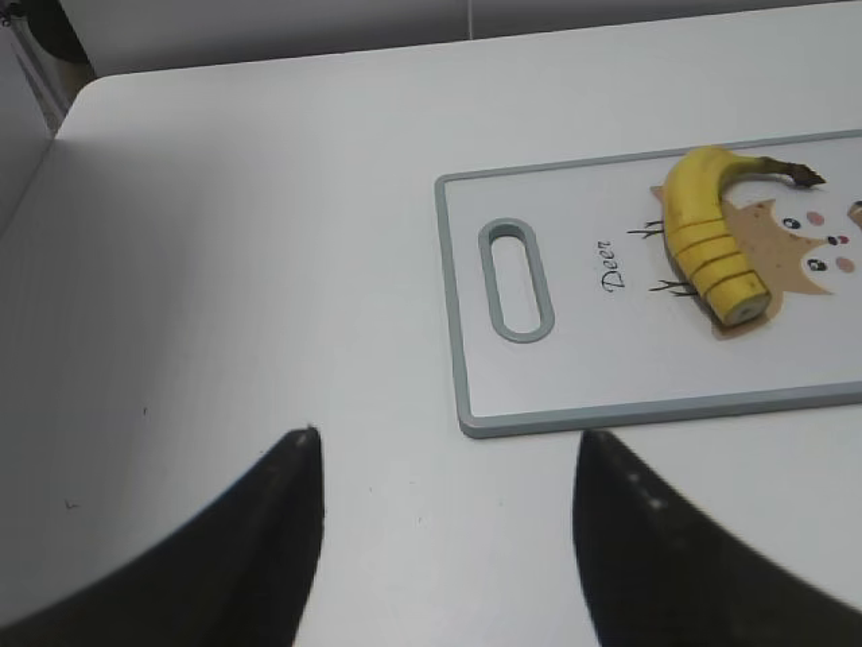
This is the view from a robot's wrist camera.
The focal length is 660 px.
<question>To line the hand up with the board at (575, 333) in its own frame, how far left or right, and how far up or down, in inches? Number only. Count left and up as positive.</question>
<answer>[-3.3, -3.6]</answer>
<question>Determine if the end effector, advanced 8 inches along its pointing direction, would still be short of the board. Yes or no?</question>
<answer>Yes</answer>
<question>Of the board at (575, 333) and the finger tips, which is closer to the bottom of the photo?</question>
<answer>The finger tips</answer>
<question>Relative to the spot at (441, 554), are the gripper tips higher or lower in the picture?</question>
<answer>Higher</answer>
